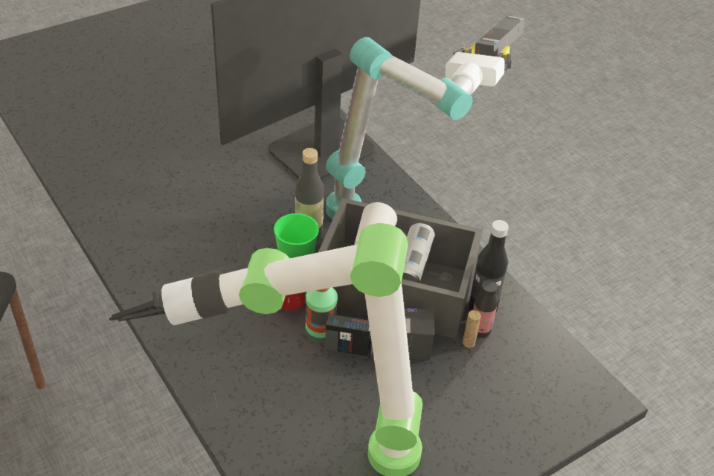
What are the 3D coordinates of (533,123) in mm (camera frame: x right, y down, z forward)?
(714, -462, 3785)

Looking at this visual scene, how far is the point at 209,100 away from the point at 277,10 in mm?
541

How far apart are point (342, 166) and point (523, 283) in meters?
1.335

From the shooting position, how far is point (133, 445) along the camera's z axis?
2635mm

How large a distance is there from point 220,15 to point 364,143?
0.577m

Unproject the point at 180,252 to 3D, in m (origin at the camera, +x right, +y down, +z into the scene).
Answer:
(-0.377, 0.031, 1.998)

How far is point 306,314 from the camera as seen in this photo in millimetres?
1836

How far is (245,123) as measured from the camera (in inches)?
80.16

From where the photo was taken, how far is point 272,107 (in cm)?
206.1

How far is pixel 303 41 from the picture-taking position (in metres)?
2.002

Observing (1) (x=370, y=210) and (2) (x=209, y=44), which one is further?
(2) (x=209, y=44)

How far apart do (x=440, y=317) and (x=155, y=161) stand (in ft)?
2.663

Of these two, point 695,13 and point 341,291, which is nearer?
point 341,291

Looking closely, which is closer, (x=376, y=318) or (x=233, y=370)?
(x=376, y=318)

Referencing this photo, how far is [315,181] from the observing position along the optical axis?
1.929m

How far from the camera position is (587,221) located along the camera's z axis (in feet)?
11.111

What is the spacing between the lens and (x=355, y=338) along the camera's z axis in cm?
179.1
